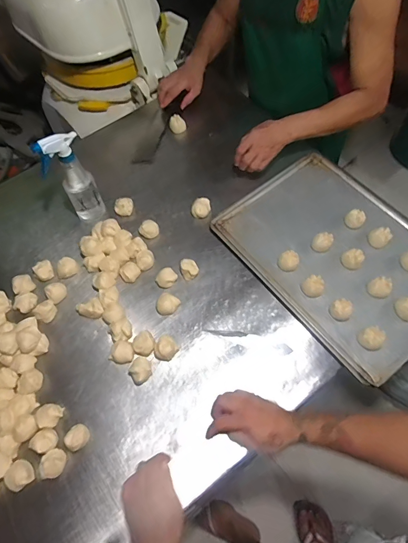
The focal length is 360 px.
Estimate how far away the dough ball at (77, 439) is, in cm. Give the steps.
Opposite edges: (86, 426), (68, 449)
Physical span ≈ 5.3 cm
Apparent span = sqrt((86 - 68)^2 + (449 - 426)^2) = 29 px
Depth = focal length * physical span / apparent span = 360 * 5.3 / 29 = 65.8 cm
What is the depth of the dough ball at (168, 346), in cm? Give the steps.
Opposite edges: (166, 335), (166, 361)
Physical span ≈ 5.2 cm
Apparent span = 361 - 335 = 26 px
Depth = focal length * physical span / apparent span = 360 * 5.2 / 26 = 72.0 cm
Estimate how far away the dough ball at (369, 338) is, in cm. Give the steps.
Opposite edges: (357, 338), (386, 338)
Physical span ≈ 5.4 cm
Apparent span = 386 - 357 = 29 px
Depth = focal length * physical span / apparent span = 360 * 5.4 / 29 = 67.0 cm
